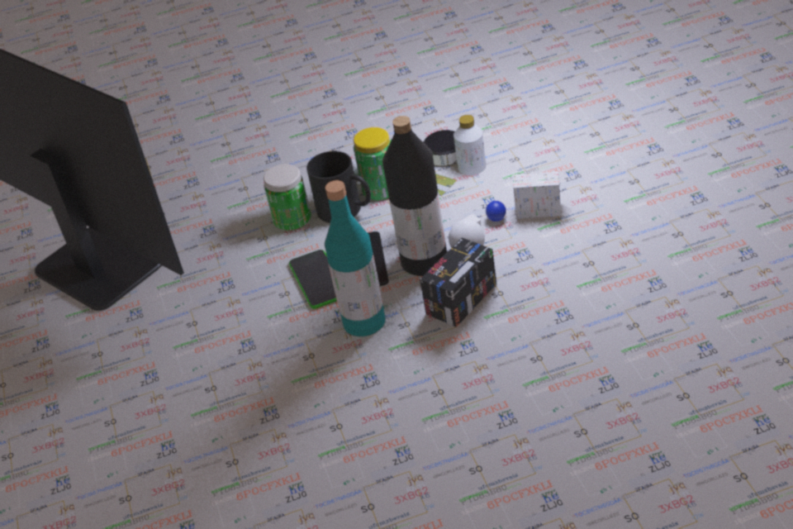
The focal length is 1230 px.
The distance from the camera to the bottle at 414,199 is 2.10 m.
The distance from the camera to the can at 442,147 is 2.44 m.
The distance from the camera to the box at 537,195 is 2.26 m.
The distance from the camera to the point at 166,183 is 2.54 m.
The distance from the camera to the point at 437,204 is 2.14 m.
The distance from the camera to the point at 472,369 is 2.03 m.
